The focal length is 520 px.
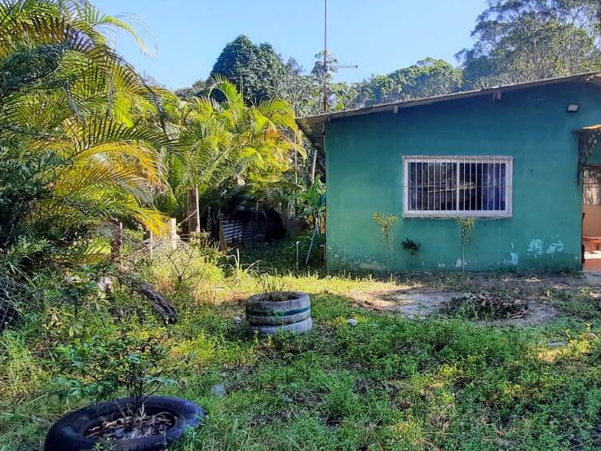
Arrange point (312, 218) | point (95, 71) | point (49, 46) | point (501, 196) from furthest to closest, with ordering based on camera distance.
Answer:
1. point (312, 218)
2. point (501, 196)
3. point (95, 71)
4. point (49, 46)

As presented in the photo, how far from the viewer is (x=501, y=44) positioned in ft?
83.8

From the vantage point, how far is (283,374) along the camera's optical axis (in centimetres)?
435

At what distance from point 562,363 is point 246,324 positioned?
3170mm

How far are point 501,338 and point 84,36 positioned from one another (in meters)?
4.99

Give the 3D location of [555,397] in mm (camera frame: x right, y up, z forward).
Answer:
(1825, -1241, 3435)

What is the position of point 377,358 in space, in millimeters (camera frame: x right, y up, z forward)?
(714, -1186, 4619)

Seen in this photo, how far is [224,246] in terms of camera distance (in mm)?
12331

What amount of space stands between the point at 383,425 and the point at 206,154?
797cm

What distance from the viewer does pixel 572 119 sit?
842 cm

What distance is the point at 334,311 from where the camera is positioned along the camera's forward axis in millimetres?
6369

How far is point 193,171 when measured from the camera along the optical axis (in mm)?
9861

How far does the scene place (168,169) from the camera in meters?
8.91

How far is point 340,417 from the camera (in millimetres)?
3493

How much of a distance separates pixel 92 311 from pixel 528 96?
728 centimetres

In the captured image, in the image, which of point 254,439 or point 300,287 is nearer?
point 254,439

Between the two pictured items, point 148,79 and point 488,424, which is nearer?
point 488,424

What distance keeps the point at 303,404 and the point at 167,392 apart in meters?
1.10

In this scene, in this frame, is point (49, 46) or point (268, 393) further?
point (49, 46)

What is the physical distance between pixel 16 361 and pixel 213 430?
6.19 ft

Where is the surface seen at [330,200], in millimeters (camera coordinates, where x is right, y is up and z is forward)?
(595, 436, 9207)

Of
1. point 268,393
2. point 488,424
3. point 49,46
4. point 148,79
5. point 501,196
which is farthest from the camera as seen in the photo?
point 501,196

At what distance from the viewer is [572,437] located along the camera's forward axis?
287 cm
